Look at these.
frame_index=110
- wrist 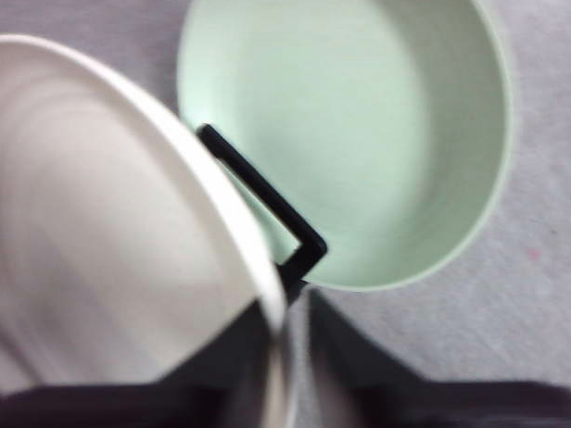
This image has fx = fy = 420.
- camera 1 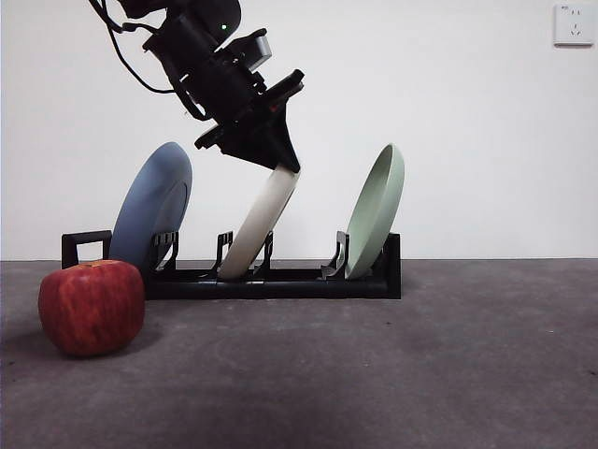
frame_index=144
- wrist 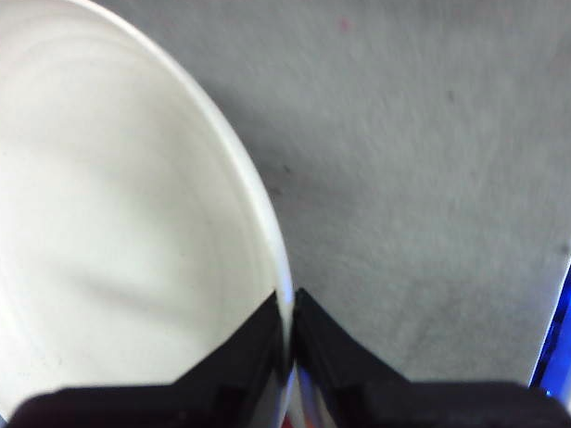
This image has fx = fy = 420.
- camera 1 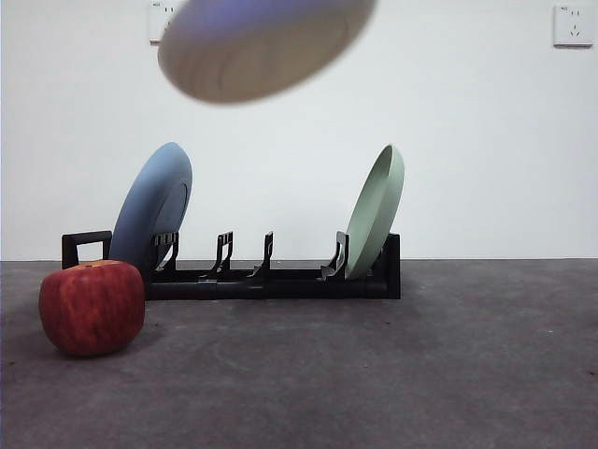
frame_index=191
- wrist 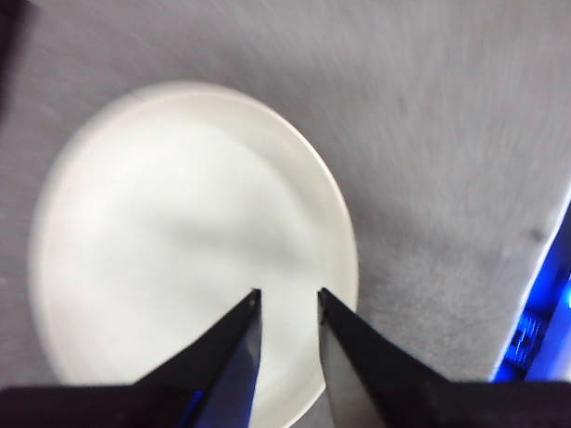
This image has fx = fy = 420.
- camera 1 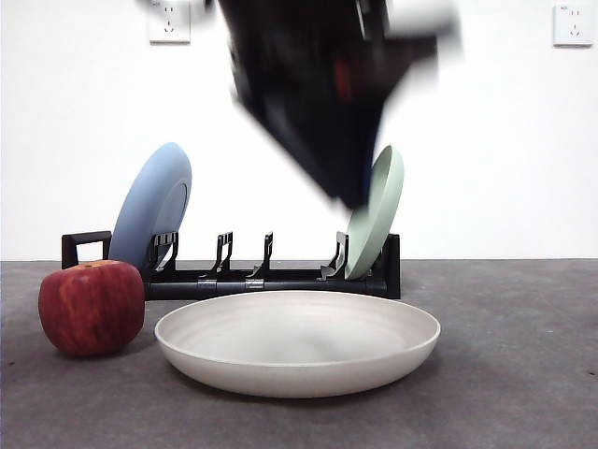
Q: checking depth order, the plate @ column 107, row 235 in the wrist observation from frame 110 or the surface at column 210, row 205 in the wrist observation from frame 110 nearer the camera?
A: The surface at column 210, row 205 in the wrist observation from frame 110.
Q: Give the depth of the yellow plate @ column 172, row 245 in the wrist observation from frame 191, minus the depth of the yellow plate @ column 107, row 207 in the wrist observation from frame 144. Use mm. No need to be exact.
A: 79 mm.
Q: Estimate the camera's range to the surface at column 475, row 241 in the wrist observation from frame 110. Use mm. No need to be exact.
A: Approximately 365 mm.
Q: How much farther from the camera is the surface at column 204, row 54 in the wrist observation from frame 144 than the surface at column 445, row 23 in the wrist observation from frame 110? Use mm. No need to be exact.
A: 309 mm.
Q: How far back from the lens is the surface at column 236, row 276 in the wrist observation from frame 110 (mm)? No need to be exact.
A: Approximately 146 mm.
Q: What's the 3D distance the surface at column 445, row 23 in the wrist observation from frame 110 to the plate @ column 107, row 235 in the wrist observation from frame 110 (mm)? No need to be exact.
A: Approximately 169 mm.
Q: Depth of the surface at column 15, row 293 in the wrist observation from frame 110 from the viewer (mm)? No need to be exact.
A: Approximately 192 mm.
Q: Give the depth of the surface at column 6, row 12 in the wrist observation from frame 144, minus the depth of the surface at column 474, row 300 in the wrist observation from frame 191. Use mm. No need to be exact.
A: -55 mm.
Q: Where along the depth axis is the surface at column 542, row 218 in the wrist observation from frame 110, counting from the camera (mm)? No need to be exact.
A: Approximately 393 mm.
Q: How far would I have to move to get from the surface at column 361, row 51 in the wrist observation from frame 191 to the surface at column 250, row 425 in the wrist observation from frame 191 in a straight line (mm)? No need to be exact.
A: Approximately 215 mm.
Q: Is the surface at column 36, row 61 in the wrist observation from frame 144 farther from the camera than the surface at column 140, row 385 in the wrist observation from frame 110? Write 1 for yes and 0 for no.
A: 1
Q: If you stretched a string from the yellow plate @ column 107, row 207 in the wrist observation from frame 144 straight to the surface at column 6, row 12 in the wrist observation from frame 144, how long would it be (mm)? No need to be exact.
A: Approximately 81 mm.
